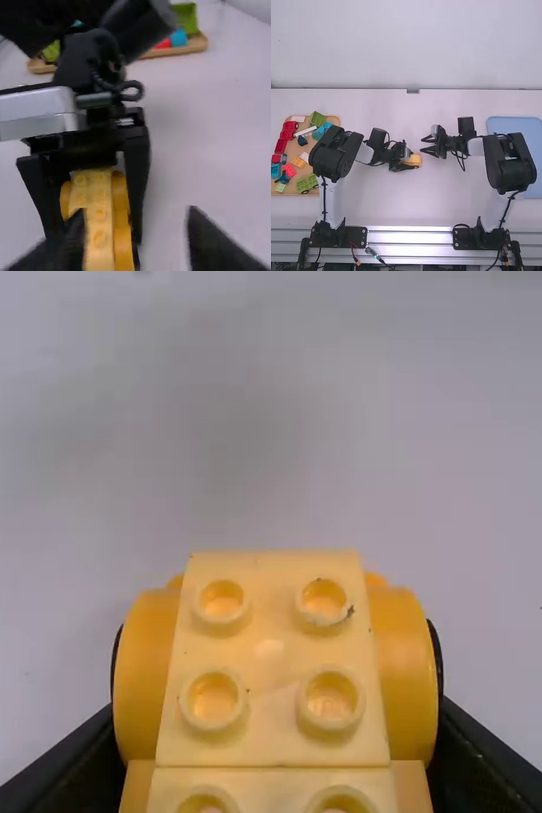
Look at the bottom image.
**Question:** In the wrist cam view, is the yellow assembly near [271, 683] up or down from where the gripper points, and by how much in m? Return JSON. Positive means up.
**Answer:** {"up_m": 0.029}

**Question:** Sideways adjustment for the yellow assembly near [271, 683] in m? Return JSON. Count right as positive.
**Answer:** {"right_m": -0.001}

